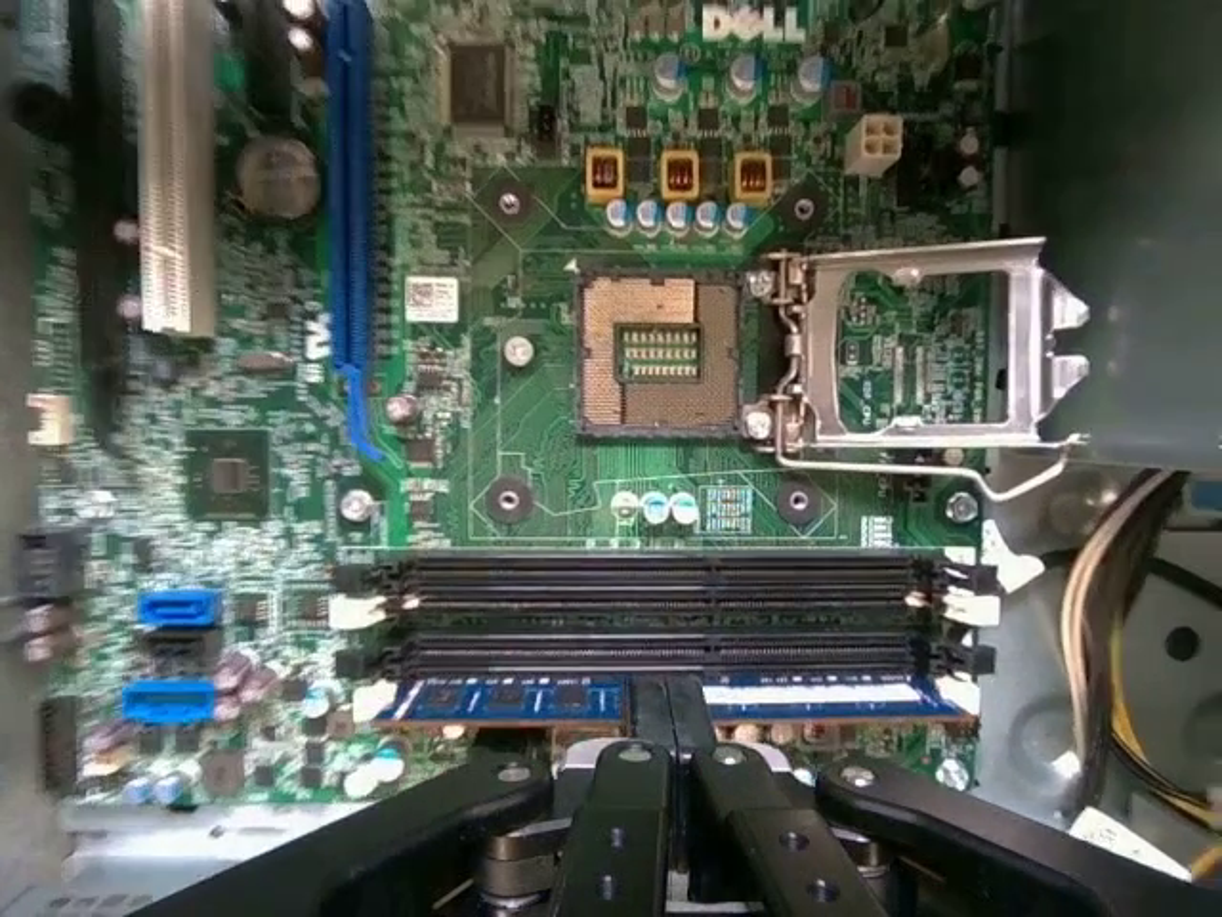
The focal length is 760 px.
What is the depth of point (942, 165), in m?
0.192
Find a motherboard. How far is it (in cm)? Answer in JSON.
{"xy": [556, 478], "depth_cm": 19.5}
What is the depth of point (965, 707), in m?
0.180
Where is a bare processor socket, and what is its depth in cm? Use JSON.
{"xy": [661, 352], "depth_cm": 19.3}
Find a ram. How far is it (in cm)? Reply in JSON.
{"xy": [516, 700], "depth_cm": 17.9}
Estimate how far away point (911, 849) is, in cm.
9.8
